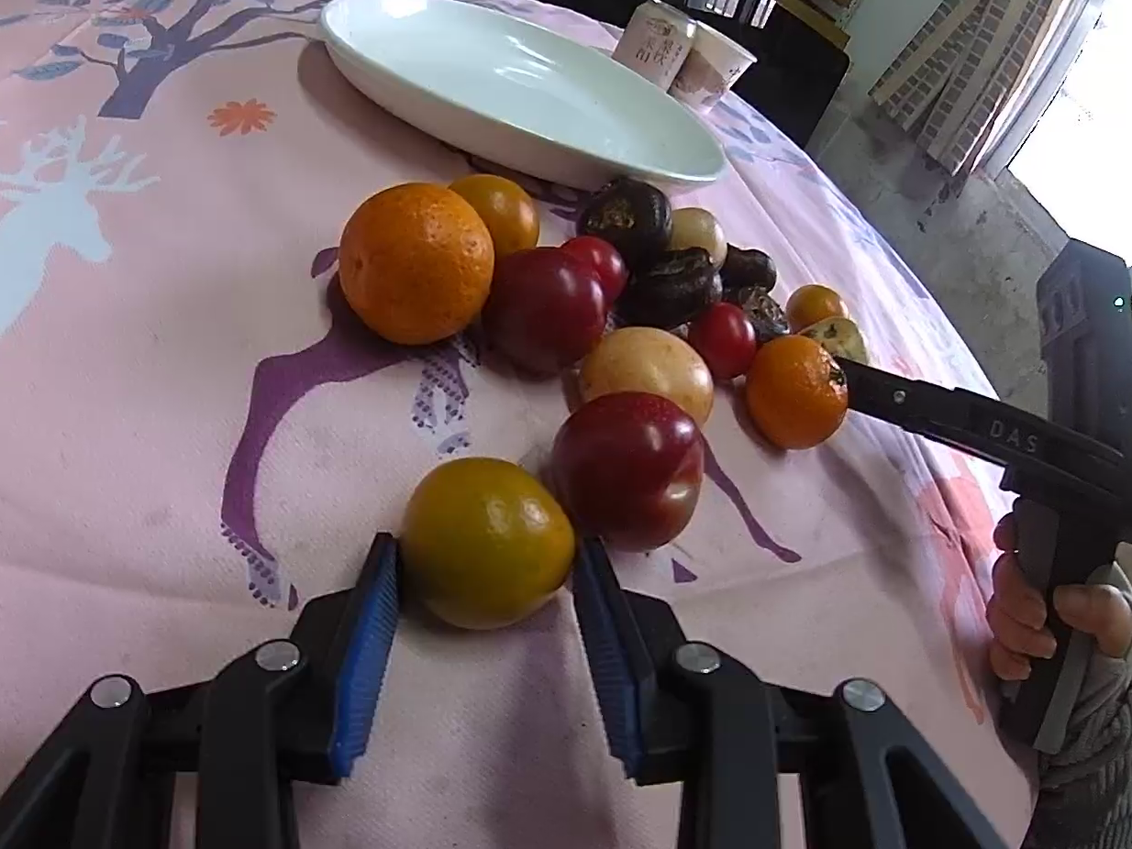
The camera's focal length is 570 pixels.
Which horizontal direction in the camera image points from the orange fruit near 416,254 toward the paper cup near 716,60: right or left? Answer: right
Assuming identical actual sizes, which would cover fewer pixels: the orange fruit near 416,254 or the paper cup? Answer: the paper cup
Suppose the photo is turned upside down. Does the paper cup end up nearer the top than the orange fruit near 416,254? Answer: no
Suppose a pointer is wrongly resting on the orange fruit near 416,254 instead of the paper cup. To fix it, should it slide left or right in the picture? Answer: right
